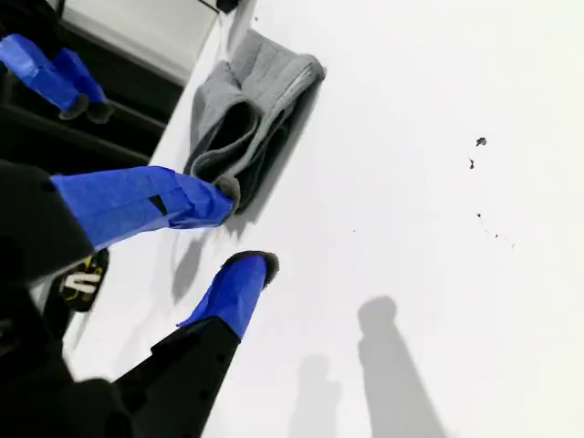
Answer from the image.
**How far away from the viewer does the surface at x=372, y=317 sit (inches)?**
approx. 7 in

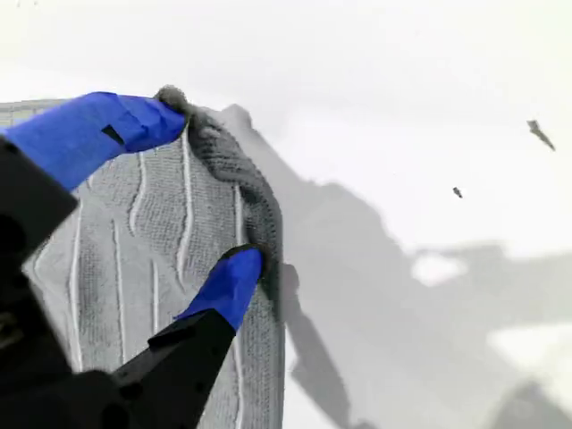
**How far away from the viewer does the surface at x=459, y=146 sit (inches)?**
approx. 5 in

